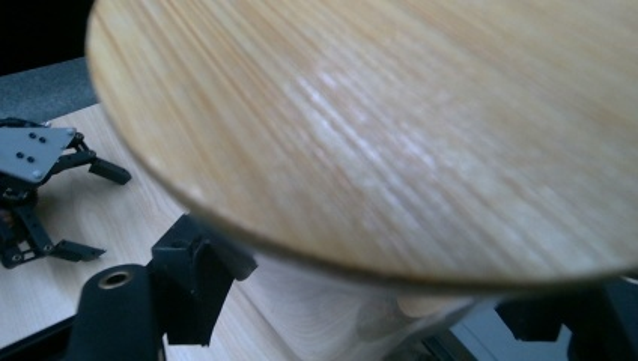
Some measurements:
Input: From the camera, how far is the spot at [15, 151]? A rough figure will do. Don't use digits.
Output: Two hundred sixty-four millimetres
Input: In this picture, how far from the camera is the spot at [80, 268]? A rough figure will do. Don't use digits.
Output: Three hundred thirty-three millimetres
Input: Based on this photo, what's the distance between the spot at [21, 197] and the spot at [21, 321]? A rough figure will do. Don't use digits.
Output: One hundred sixteen millimetres
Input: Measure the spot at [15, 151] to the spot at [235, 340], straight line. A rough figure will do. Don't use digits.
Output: Two hundred forty-seven millimetres
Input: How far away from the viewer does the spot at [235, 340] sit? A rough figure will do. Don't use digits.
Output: Three hundred ten millimetres
